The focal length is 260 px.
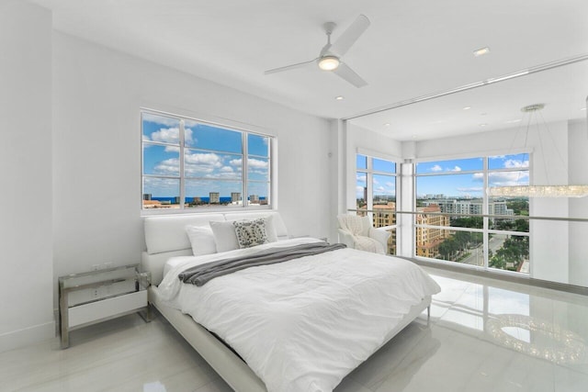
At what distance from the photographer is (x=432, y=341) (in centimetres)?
226

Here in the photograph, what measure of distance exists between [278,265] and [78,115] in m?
2.47

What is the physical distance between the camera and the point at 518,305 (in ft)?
9.67

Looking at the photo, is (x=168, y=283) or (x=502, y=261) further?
(x=502, y=261)

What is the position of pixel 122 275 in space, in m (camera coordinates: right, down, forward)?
(-1.69, 0.79, 2.60)

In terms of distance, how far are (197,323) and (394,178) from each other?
6.66 metres

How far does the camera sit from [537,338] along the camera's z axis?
2.29m

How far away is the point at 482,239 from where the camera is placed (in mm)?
4020

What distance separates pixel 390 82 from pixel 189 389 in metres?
3.89

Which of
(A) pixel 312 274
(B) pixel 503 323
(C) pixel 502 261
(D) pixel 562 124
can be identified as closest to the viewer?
(A) pixel 312 274

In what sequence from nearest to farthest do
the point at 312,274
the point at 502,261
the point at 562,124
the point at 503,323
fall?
1. the point at 312,274
2. the point at 503,323
3. the point at 502,261
4. the point at 562,124

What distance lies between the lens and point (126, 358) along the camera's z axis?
2.03 metres

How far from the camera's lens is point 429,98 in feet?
13.5

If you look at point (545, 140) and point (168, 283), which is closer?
point (168, 283)

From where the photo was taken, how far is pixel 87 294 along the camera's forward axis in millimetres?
2312

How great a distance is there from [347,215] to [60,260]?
12.9 feet

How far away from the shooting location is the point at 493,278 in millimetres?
3742

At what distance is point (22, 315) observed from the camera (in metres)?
2.16

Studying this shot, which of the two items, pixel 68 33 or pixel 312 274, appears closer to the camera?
pixel 312 274

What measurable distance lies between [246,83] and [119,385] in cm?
341

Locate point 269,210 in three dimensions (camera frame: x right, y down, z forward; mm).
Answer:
(-402, 243, 4348)

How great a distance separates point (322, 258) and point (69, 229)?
2487mm

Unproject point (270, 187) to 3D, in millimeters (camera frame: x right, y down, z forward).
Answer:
(-397, -140, 4457)
